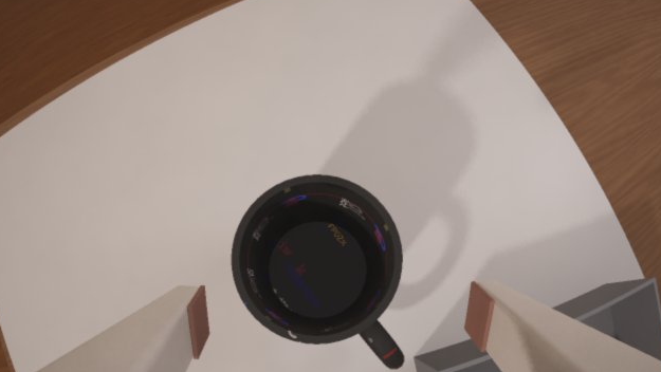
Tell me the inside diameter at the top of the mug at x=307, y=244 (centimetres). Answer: Roughly 6.6 centimetres.
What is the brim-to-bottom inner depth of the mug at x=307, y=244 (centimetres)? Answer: Roughly 7.0 centimetres.
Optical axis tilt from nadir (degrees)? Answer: Roughly 16°.
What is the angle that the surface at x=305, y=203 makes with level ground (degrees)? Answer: Roughly 87°.
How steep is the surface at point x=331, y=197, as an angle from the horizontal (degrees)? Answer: Roughly 89°.
